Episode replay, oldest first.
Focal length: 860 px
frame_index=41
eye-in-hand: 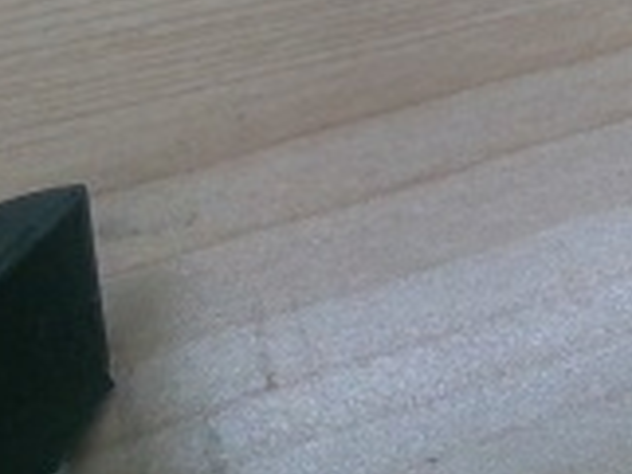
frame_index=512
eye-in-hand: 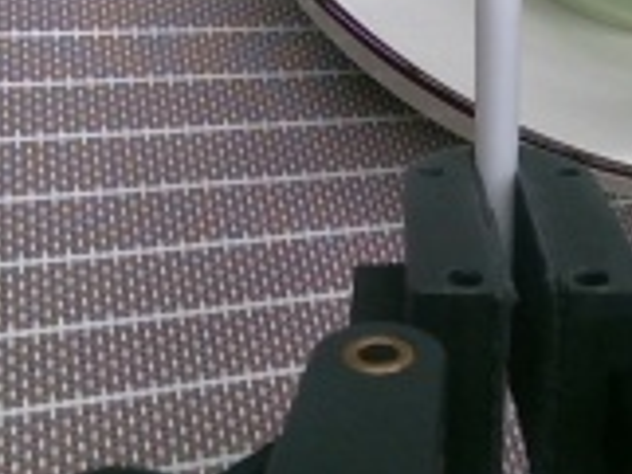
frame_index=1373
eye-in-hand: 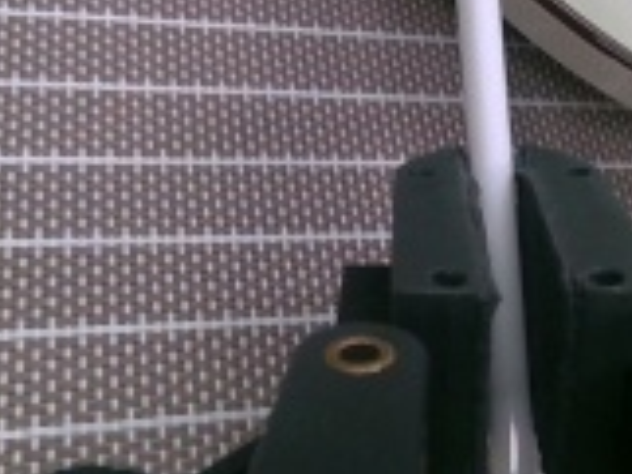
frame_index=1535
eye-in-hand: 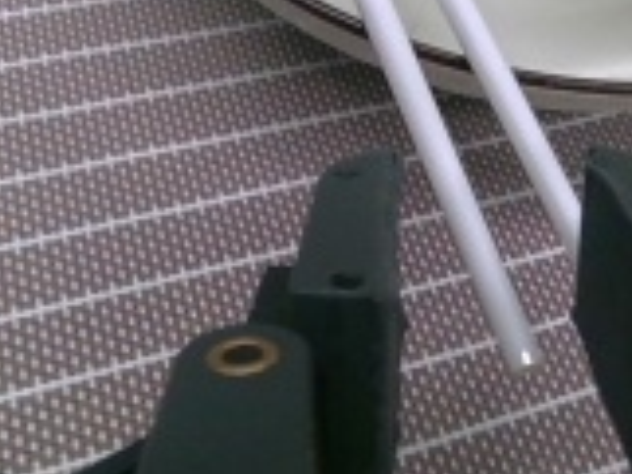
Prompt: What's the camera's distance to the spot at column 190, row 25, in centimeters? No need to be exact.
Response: 17

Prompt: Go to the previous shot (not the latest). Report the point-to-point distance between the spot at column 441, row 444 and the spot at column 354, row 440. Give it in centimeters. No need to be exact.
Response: 2

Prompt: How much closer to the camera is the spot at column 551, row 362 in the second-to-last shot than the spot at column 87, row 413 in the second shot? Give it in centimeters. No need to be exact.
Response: 6

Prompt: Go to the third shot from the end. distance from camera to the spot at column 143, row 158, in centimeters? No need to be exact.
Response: 16

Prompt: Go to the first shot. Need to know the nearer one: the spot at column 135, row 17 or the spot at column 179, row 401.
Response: spot at column 179, row 401

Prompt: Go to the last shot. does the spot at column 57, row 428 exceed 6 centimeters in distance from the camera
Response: Yes

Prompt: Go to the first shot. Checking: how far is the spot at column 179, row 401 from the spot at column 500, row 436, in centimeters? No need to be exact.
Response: 4

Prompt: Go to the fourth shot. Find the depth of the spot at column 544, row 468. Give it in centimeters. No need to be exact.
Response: 13

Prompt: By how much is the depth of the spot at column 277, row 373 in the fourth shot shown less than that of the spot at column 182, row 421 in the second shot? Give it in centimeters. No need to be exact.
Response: 7

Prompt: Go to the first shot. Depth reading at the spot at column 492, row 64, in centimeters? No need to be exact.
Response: 12

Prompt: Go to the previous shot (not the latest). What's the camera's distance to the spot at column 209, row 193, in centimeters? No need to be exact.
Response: 13

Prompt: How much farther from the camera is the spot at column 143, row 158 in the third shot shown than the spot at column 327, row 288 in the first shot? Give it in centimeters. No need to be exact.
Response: 2

